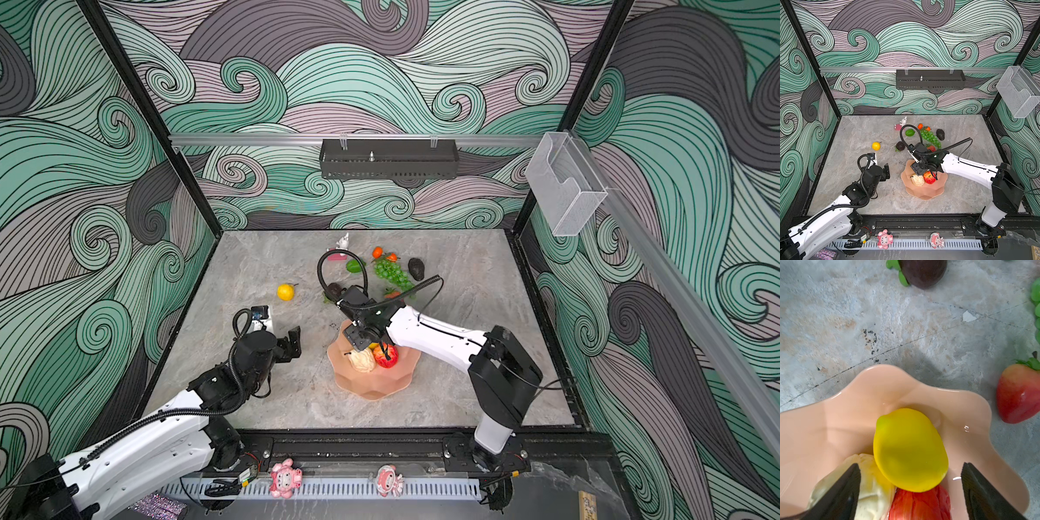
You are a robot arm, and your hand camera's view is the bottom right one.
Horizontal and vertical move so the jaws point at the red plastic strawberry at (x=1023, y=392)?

The offset is 13.1 cm right and 0.7 cm up.

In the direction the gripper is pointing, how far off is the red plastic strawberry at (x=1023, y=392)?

8.5 cm or so.

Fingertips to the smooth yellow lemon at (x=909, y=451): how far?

approx 2.2 cm

